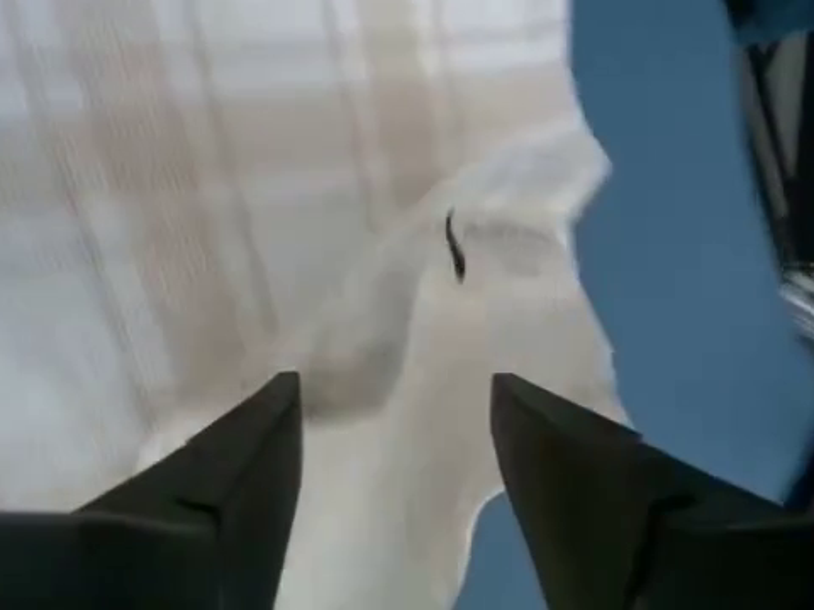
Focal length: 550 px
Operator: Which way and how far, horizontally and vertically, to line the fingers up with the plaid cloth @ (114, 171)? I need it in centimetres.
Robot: 6.8 left, 4.2 up
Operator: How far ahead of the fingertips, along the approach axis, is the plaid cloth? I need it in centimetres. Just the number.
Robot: 3.9
